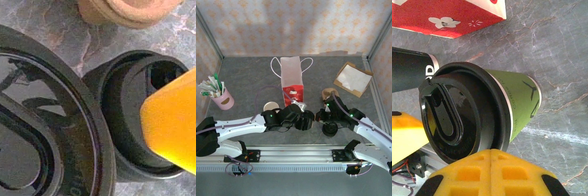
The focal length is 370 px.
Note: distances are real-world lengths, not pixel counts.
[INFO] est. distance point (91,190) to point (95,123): 23 mm
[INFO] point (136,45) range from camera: 314 mm
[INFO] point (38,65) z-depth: 126 mm
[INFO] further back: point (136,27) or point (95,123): point (136,27)
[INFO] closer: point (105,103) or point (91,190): point (91,190)
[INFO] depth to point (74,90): 130 mm
